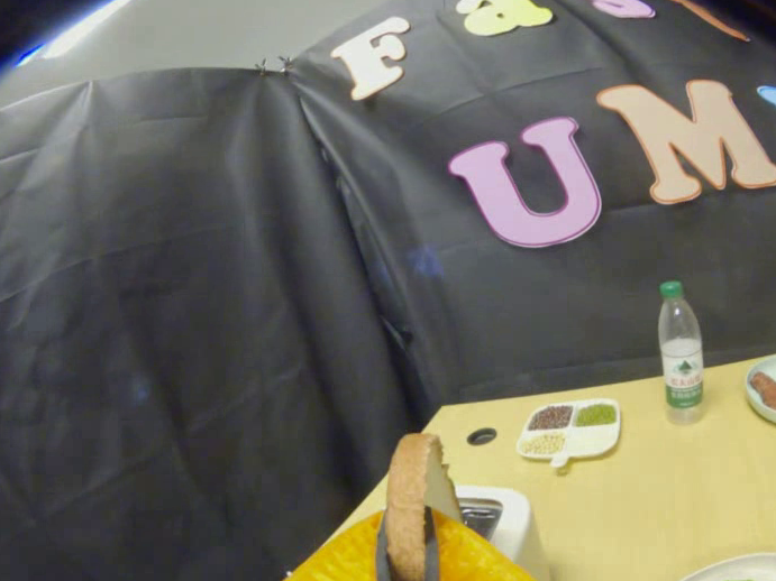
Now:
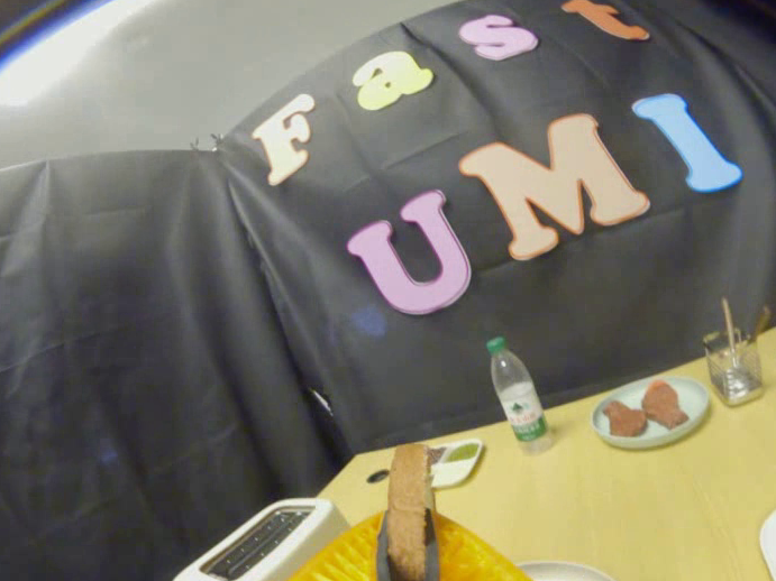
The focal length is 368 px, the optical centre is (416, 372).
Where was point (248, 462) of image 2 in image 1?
[314, 410]
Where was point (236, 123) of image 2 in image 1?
[309, 46]
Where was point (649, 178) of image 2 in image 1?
out of view
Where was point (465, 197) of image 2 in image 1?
[601, 129]
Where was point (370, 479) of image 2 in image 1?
[470, 439]
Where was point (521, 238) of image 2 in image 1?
[663, 181]
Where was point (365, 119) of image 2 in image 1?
[474, 42]
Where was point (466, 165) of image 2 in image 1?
[604, 98]
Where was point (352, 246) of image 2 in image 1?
[455, 165]
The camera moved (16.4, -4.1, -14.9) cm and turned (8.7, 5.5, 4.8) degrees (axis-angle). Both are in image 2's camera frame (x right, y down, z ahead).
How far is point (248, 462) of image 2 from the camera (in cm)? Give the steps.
In image 1: (314, 410)
Lens distortion: too large to triangulate
Depth by eye ≈ 87.8 cm
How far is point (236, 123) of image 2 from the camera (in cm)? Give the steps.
In image 1: (309, 46)
Lens distortion: too large to triangulate
Depth by eye ≈ 94.4 cm
